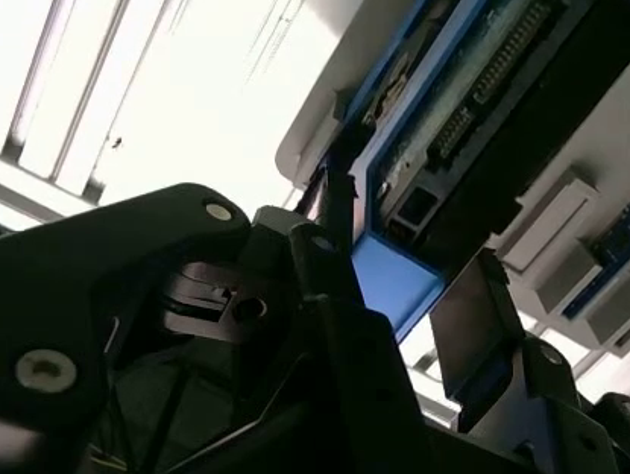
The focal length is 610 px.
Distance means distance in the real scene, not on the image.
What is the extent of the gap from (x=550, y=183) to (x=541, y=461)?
215 millimetres

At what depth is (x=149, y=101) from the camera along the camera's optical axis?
11.23 inches

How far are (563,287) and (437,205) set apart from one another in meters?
0.187

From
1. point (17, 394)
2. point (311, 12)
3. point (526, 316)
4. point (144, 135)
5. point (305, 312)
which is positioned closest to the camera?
point (17, 394)

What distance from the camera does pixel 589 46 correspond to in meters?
0.110

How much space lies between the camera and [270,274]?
0.110 metres

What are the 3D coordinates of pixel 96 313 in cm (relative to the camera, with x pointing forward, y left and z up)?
(7.9, 2.8, -1.0)

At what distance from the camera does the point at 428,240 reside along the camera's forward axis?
0.128 meters

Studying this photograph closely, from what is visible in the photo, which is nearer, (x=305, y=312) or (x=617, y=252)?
(x=305, y=312)

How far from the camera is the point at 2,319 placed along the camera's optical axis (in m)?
0.069

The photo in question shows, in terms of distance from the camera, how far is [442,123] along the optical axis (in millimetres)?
126

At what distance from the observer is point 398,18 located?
0.838 ft

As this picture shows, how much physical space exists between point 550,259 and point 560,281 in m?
0.012

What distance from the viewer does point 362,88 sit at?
252 mm

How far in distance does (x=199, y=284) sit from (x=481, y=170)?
0.202 ft

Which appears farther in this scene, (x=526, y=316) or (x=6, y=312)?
(x=526, y=316)

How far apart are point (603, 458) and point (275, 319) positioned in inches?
2.30

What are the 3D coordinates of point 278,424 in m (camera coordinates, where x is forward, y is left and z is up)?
(0.078, 0.005, -0.025)

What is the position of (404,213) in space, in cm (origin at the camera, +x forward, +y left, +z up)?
(12.7, -1.9, 0.5)

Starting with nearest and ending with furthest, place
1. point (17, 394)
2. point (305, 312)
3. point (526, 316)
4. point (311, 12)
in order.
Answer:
point (17, 394)
point (305, 312)
point (311, 12)
point (526, 316)

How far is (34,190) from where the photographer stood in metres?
0.309

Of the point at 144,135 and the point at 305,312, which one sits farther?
the point at 144,135

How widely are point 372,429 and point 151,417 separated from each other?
1.338 metres
